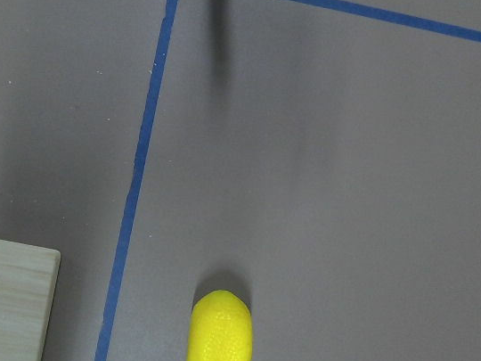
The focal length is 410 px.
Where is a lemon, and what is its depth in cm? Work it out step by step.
Position in the image: (218, 355)
Edge pixels: (188, 342), (252, 348)
Size in the image = √((252 − 188)² + (348 − 342)²) = 64 px
True size ≈ 5.1 cm
Depth = focal length × true size / size in the image = 410 × 5.1 / 64 = 32.7 cm
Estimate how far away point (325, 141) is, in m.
0.371
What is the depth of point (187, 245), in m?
0.363
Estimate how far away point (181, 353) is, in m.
0.359
